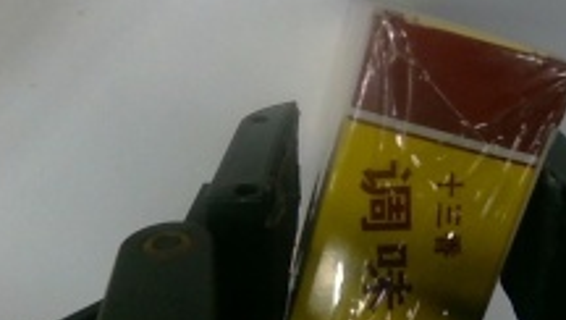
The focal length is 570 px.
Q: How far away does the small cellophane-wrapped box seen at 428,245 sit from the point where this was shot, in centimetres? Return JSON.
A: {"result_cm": 7.5}
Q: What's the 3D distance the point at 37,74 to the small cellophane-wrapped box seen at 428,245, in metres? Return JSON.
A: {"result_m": 0.158}
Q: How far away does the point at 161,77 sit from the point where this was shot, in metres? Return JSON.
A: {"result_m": 0.187}
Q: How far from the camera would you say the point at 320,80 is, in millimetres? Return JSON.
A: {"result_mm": 181}
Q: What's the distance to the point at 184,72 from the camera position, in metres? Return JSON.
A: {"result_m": 0.186}
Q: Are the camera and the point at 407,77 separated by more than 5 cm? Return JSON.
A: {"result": true}
